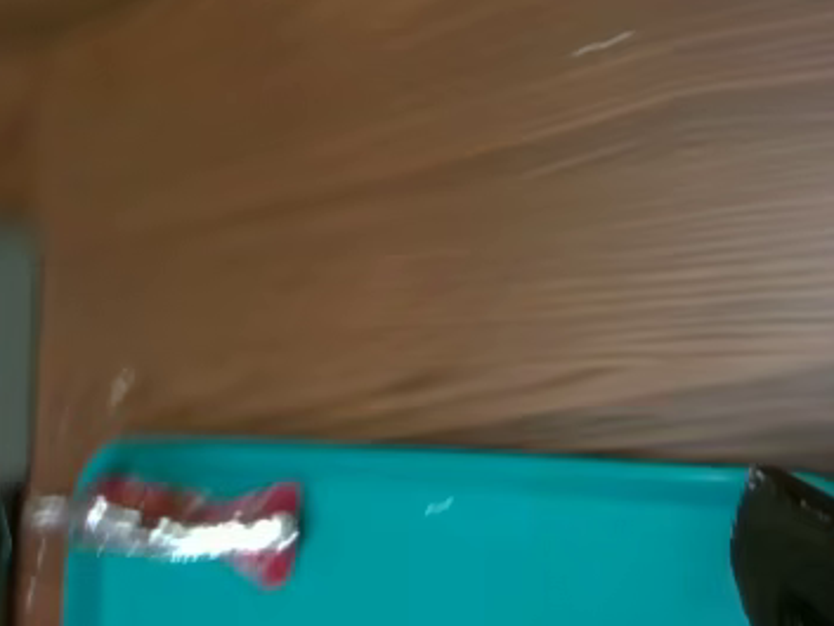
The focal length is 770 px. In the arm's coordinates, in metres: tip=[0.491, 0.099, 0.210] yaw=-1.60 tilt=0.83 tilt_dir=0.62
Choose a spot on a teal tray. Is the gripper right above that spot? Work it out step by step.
Teal tray: at (473, 549)
Where the gripper would land: (706, 424)
Error right in the image ~ -0.093 m
Error up in the image ~ -0.053 m
Image right, in the arm's axes = (cos(yaw), sin(yaw)) = (cos(-1.60), sin(-1.60)) = (-0.029, -1.000)
Image up, in the arm's axes = (-sin(yaw), cos(yaw)) = (1.000, -0.029)
Move = error right * image right + error up * image up = -0.093 * (-0.029, -1.000) + (-0.053) * (1.000, -0.029) = (-0.050, 0.095) m
Target = tip + move = (0.491, 0.099) + (-0.050, 0.095) = (0.441, 0.194) m
Distance to move = sqrt((-0.050)**2 + 0.095**2) = 0.107 m
Lined up (within 0.02 m)? 0.107 >= 0.02, so no
